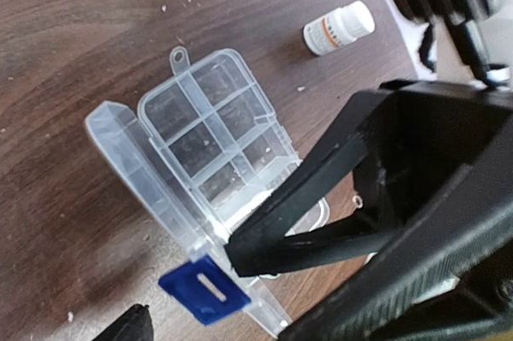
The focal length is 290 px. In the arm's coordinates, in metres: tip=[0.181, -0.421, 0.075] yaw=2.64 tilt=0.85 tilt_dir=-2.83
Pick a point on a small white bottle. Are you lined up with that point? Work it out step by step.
Small white bottle: at (338, 28)
Spot straight below the gripper: (171, 285)
Offset right in the image ≈ 0.114 m
Offset up in the image ≈ 0.190 m
Image right, in the arm's axes = (cos(yaw), sin(yaw)) = (cos(2.64), sin(2.64)) = (-0.877, 0.481)
Image up, in the arm's axes = (-sin(yaw), cos(yaw)) = (-0.481, -0.877)
Move = offset right × image right + offset up × image up = 0.114 × (-0.877, 0.481) + 0.190 × (-0.481, -0.877) = (-0.191, -0.112) m
New position = tip + move = (0.181, -0.421) + (-0.191, -0.112) = (-0.010, -0.533) m
Length of the move = √((-0.191)² + (-0.112)²) = 0.221 m
Lined up (within 0.02 m)? 0.221 ≥ 0.02, so no
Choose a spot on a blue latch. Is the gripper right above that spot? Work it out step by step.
Blue latch: at (199, 284)
Spot straight below the gripper: (171, 285)
Offset right in the image ≈ -0.018 m (measured parallel to the ground, though from here the point appears right of the landing spot)
Offset up in the image ≈ 0.016 m
Image right, in the arm's axes = (cos(yaw), sin(yaw)) = (cos(2.64), sin(2.64)) = (-0.877, 0.481)
Image up, in the arm's axes = (-sin(yaw), cos(yaw)) = (-0.481, -0.877)
Move = offset right × image right + offset up × image up = -0.018 × (-0.877, 0.481) + 0.016 × (-0.481, -0.877) = (0.008, -0.023) m
New position = tip + move = (0.181, -0.421) + (0.008, -0.023) = (0.189, -0.444) m
Length of the move = √(0.008² + (-0.023)²) = 0.024 m
Lined up (within 0.02 m)? 0.024 ≥ 0.02, so no
